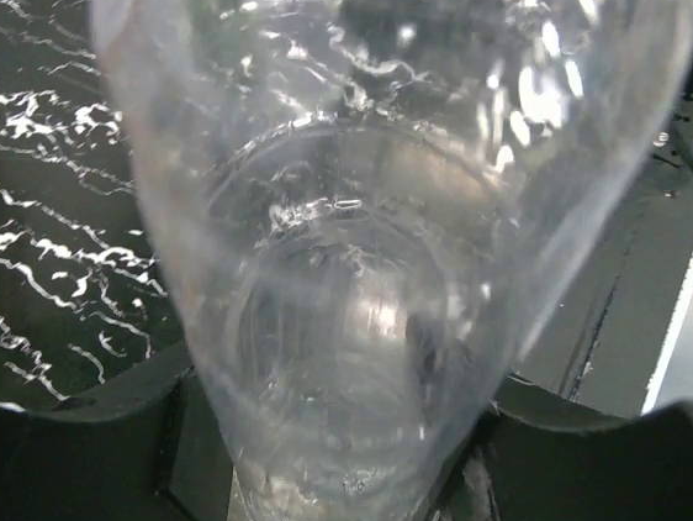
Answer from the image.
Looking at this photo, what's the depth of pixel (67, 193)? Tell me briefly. Relative to the camera, pixel (67, 193) sits at a depth of 40.2 centimetres.
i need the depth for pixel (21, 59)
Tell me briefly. The estimated depth of pixel (21, 59) from the camera is 42.0 centimetres.
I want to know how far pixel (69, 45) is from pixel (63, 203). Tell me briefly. Going straight from pixel (69, 45) to pixel (63, 203) covers 15.1 centimetres.
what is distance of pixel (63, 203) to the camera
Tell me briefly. Looking through the camera, pixel (63, 203) is about 40.0 centimetres away.
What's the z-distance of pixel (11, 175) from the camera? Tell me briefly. Pixel (11, 175) sits 40.0 centimetres from the camera.
